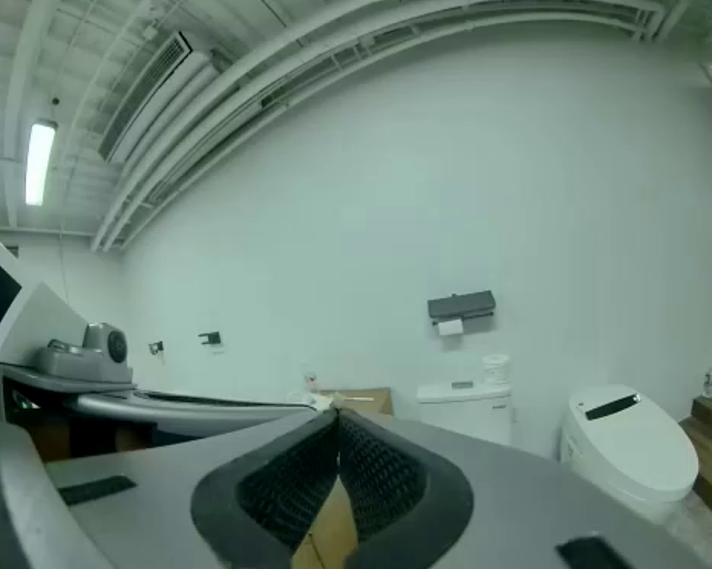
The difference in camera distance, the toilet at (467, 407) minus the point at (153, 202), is -1.122 m.
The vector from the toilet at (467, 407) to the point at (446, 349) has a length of 0.329 m.
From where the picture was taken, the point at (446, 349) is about 1.044 m away.
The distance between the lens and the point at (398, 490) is 0.063 m.
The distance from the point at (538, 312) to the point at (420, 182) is 0.812 m.
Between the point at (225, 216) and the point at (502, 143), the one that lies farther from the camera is the point at (225, 216).
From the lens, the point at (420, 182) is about 1.067 m away.
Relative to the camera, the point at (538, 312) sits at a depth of 0.894 m.
